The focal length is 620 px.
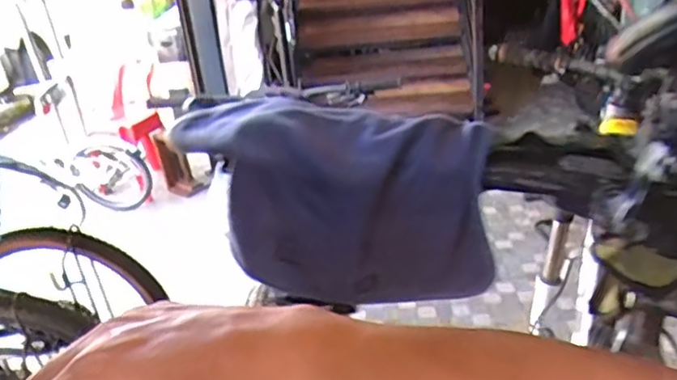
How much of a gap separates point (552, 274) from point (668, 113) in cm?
81.9

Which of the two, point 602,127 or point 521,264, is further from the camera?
point 521,264

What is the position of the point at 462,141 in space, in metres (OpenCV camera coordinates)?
(0.093, -0.036, 0.460)

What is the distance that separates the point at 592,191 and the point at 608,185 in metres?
0.011

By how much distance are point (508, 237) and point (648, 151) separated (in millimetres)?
2418

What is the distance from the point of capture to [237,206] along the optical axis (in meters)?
0.499

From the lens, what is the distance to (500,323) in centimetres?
249.3

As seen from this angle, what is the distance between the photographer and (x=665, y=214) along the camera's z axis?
1.406 feet

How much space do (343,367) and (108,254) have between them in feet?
5.587

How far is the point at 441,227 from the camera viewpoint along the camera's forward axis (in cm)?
46.5

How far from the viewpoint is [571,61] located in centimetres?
106.7

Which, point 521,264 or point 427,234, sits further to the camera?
point 521,264

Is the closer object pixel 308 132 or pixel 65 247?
pixel 308 132

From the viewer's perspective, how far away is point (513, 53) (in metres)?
1.202

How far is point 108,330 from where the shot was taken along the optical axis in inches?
11.21

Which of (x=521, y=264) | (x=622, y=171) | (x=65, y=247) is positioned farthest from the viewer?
(x=521, y=264)

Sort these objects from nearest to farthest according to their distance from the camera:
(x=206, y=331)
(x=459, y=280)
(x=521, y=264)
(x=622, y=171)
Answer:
(x=206, y=331) < (x=622, y=171) < (x=459, y=280) < (x=521, y=264)

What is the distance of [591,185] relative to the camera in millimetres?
432

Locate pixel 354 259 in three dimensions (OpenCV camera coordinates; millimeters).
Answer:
(12, 55, 488)

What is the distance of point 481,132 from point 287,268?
0.193 meters

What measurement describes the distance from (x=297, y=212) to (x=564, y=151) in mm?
207

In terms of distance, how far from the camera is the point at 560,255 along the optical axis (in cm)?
115.4

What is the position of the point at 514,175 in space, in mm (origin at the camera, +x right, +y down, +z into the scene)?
(130, -11, 454)
